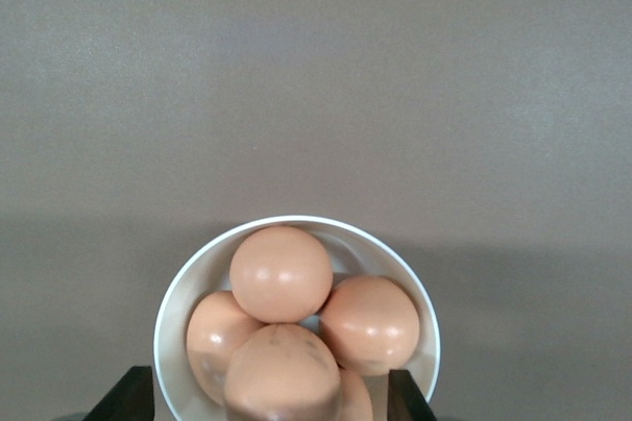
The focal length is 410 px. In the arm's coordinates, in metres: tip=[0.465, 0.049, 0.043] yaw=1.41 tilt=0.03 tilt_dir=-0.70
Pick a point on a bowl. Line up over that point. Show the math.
Bowl: at (357, 252)
Going straight down, the gripper lands at: (274, 377)
Gap right in the image ≈ 0.038 m
Gap up in the image ≈ 0.044 m
Image right, in the arm's axes = (cos(yaw), sin(yaw)) = (cos(1.41), sin(1.41)) = (0.160, 0.987)
Image up, in the arm's axes = (-sin(yaw), cos(yaw)) = (-0.987, 0.160)
Move = gap right × image right + gap up × image up = 0.038 × (0.160, 0.987) + 0.044 × (-0.987, 0.160) = (-0.037, 0.045) m
Target = tip + move = (0.465, 0.049) + (-0.037, 0.045) = (0.428, 0.094) m
Distance to move = √((-0.037)² + 0.045²) = 0.058 m
Lined up to begin with (within 0.02 m)? 0.058 ≥ 0.02, so no
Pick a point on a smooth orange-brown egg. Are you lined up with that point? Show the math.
Smooth orange-brown egg: at (283, 393)
Going straight down, the gripper lands at: (274, 377)
Gap right in the image ≈ 0.005 m
Gap up in the image ≈ 0.010 m (measured parallel to the ground, though from here the point appears below the landing spot)
Image right, in the arm's axes = (cos(yaw), sin(yaw)) = (cos(1.41), sin(1.41)) = (0.160, 0.987)
Image up, in the arm's axes = (-sin(yaw), cos(yaw)) = (-0.987, 0.160)
Move = gap right × image right + gap up × image up = 0.005 × (0.160, 0.987) + 0.010 × (-0.987, 0.160) = (-0.009, 0.007) m
Target = tip + move = (0.465, 0.049) + (-0.009, 0.007) = (0.456, 0.056) m
Distance to move = √((-0.009)² + 0.007²) = 0.011 m
Lined up (within 0.02 m)? 0.011 < 0.02, so yes
